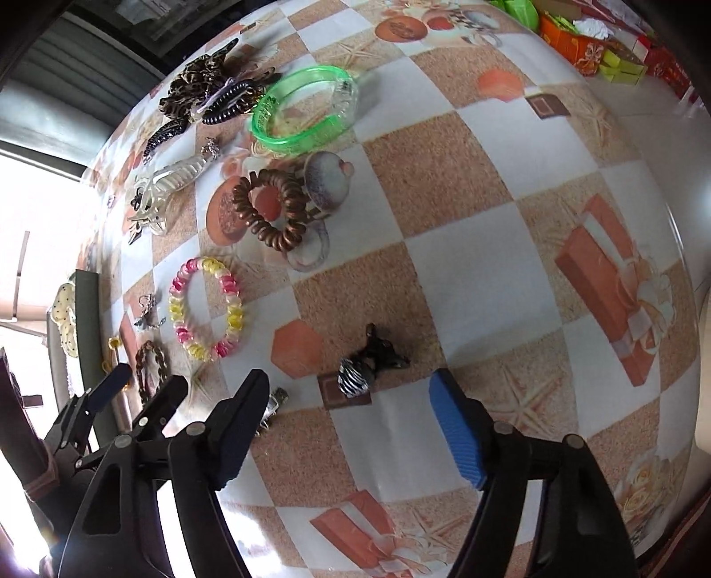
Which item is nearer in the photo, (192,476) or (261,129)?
(192,476)

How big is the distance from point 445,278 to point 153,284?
217 mm

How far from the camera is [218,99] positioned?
169 mm

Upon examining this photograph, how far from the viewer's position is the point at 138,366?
183mm

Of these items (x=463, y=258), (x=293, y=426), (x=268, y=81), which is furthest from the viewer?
(x=268, y=81)

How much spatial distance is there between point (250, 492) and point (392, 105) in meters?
0.269

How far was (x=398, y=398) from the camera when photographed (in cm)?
12.5

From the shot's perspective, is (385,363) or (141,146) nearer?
(385,363)

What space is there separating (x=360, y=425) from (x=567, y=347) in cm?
11.2

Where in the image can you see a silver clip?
(273, 407)

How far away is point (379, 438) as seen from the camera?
126 millimetres

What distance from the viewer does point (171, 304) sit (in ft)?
0.551

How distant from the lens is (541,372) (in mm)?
104

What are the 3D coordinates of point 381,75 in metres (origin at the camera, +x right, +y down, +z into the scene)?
(0.022, -0.155, 0.138)

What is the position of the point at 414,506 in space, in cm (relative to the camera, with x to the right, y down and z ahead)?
(3.6, 11.1, 11.6)

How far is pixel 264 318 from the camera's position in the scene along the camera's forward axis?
5.89 inches

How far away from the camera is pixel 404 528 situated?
0.116 meters

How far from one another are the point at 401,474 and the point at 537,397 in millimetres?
79
